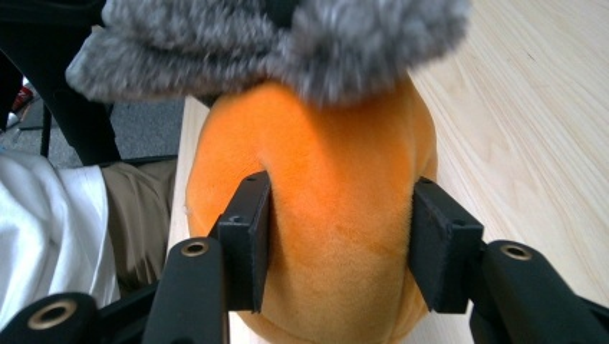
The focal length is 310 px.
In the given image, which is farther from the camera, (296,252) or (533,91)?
(533,91)

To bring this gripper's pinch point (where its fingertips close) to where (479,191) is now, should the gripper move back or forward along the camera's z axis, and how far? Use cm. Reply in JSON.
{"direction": "forward", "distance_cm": 11.3}

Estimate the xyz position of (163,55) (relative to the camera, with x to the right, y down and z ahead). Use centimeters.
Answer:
(-5.2, -4.3, 11.5)

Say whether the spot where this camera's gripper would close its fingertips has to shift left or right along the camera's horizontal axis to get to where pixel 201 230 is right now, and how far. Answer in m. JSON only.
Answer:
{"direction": "left", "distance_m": 0.045}

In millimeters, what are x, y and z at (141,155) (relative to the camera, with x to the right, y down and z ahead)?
(-568, -58, 1086)

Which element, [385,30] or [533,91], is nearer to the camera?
[385,30]

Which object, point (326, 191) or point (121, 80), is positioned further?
point (121, 80)

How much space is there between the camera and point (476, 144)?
250mm

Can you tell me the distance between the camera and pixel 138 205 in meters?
0.307

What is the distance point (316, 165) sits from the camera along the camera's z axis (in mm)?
85

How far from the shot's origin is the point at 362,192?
8.5cm

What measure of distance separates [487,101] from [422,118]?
0.726ft

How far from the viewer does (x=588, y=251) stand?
19.9 cm

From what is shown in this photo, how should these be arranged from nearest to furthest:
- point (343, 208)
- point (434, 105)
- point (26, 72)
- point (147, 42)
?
point (343, 208), point (147, 42), point (434, 105), point (26, 72)

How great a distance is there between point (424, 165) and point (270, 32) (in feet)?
0.225

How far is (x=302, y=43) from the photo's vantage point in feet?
0.312

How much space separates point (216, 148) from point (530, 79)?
325 millimetres

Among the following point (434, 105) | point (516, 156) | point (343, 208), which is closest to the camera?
point (343, 208)

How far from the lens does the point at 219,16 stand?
0.344ft

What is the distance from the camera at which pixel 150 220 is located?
305mm

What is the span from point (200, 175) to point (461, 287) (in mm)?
85

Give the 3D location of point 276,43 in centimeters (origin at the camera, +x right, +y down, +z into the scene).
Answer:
(-0.9, -4.3, 10.4)

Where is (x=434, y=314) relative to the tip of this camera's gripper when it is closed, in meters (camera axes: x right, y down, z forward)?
(0.065, 0.075, 0.065)

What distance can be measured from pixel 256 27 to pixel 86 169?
31.1cm

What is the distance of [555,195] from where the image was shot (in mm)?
223

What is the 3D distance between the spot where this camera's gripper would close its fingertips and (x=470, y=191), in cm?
15.8

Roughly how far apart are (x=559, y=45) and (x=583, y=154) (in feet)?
0.514
